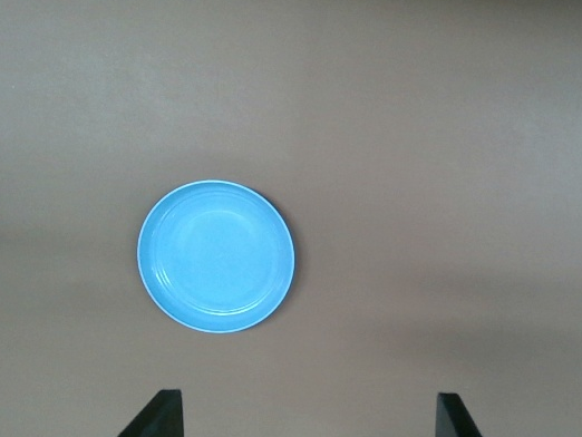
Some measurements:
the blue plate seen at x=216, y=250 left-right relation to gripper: Left.
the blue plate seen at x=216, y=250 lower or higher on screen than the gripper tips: Higher.
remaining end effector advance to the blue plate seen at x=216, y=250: 40.7 centimetres.
